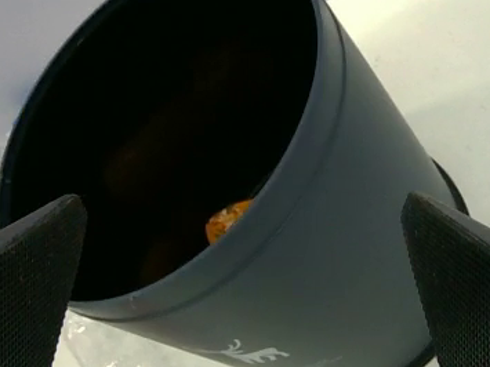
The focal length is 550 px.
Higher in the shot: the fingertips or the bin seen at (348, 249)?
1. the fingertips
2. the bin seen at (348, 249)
1
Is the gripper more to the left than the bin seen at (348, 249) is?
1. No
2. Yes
2
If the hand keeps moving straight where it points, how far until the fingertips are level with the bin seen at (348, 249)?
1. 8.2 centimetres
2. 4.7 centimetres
2
